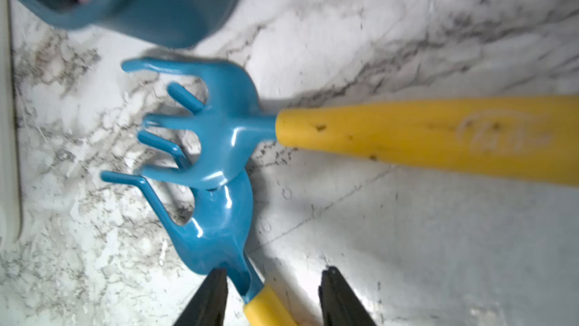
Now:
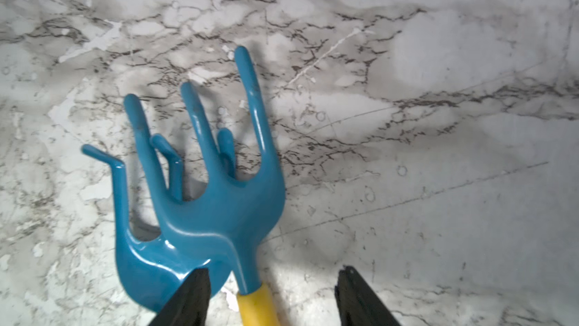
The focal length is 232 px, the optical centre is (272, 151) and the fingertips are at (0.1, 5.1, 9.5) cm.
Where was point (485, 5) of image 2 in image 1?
out of view
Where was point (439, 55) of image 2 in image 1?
[289, 62]
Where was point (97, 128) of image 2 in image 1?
[91, 217]
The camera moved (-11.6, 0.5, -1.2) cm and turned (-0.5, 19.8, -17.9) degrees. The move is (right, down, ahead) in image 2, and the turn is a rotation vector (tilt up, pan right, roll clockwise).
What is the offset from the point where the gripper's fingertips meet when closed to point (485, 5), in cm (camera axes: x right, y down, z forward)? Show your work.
Match in image 1: out of view, so can't triangulate
Depth by eye ≈ 13.1 cm
Right of the camera ≈ 12.1 cm
Down from the camera ≈ -7.7 cm
From the fingertips = (right, down, depth) − fingertips = (12.1, -7.7, 13.1) − (0.1, 5.1, 9.5) = (12.0, -12.8, 3.6) cm
If I closed now, would that point be between the fingertips? no
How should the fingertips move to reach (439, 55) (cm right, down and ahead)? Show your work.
Match in image 1: (289, 62)
Lens distortion: small
With the camera's turn undone = (289, 62) rotated by (0.5, -19.8, 17.9) degrees = (237, 55)
Disparity in x = 237 − 439 = -202 px
Pixels from centre = 237 − 272 = -35 px
Depth = (focal length × move right − pixels from centre × move ahead) / disparity = (232 × (-11.6) − (-35) × (-1.2)) / (-202) = (-2691.2 − 42) / (-202) = -2733.2 / (-202) = 13.5 cm
Right of the camera ≈ 9.8 cm
Down from the camera ≈ -5.2 cm
From the fingertips = (right, down, depth) − fingertips = (9.8, -5.2, 13.5) − (0.1, 5.1, 9.5) = (9.7, -10.3, 4.0) cm
If I closed now, would that point be between the fingertips? no
